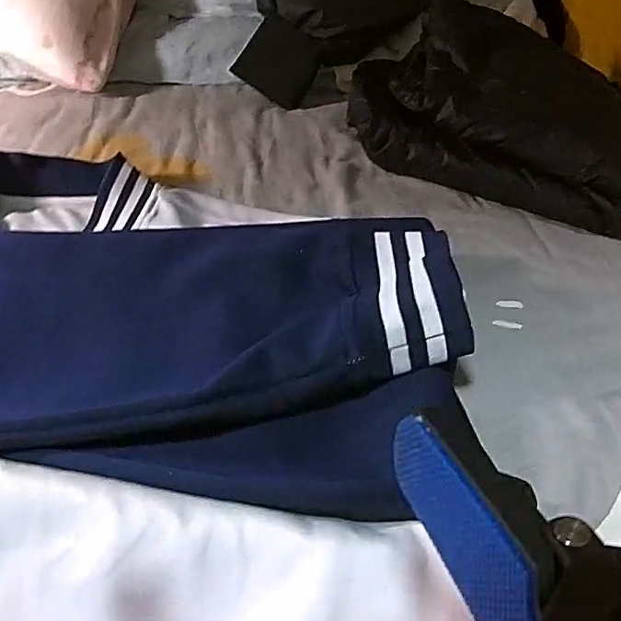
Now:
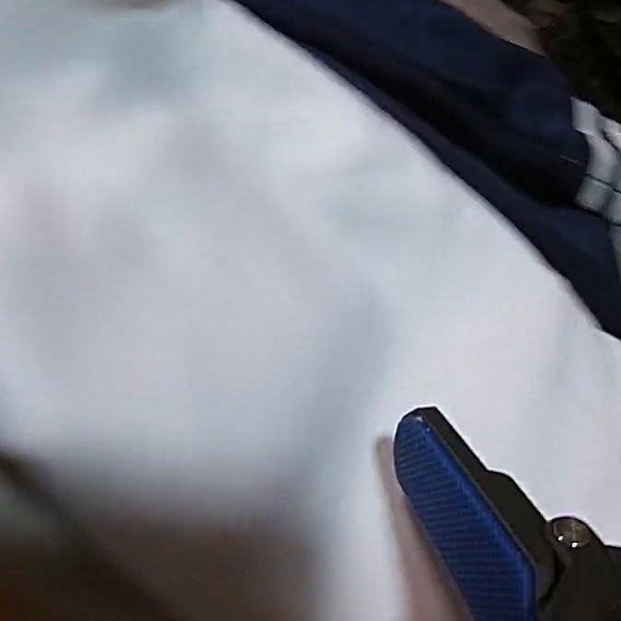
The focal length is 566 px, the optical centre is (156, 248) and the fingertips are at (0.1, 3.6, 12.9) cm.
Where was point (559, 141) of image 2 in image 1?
[333, 353]
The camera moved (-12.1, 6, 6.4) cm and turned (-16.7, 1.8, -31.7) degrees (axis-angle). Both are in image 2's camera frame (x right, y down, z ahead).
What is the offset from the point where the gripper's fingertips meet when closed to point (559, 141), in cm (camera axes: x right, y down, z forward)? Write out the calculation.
In image 1: (333, 353)
Lens distortion: too large to triangulate
Depth ≈ 20.6 cm
Right of the camera ≈ 18.4 cm
Down from the camera ≈ -4.9 cm
From the fingertips = (right, down, depth) − fingertips = (18.4, -4.9, 20.6) − (0.1, 3.6, 12.9) = (18.3, -8.5, 7.7) cm
Between the fingers? no
